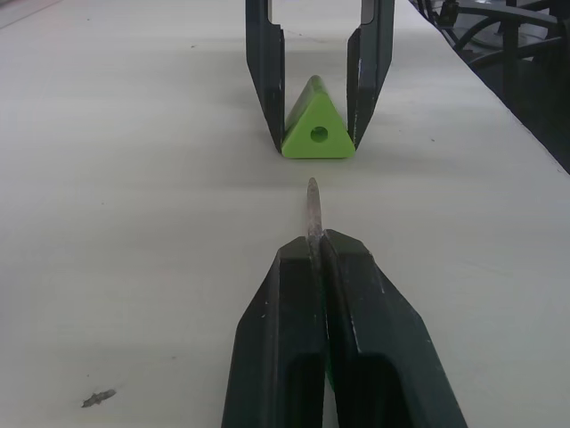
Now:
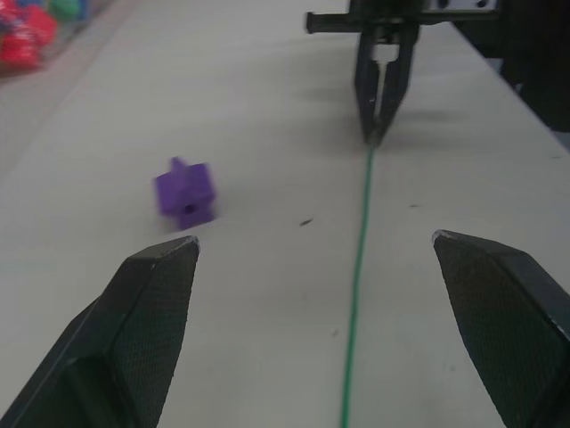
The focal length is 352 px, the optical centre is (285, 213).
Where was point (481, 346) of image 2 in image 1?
on the gripper
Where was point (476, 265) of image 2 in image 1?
on the gripper
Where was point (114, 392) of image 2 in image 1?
on the gripper
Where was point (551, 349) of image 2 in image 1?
on the gripper
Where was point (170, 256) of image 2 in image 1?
on the gripper
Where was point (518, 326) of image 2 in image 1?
on the gripper
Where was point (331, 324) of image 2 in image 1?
out of view
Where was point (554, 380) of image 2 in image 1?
on the gripper
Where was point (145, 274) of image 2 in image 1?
on the gripper
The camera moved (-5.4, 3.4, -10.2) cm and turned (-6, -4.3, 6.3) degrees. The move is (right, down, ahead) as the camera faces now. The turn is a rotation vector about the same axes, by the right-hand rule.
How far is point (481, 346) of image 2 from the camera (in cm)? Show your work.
Match in image 1: it moves with the camera, so can't triangulate
Estimated depth ≈ 7.8 cm
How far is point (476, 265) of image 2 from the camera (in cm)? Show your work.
Match in image 1: it moves with the camera, so can't triangulate
Estimated depth ≈ 8.0 cm
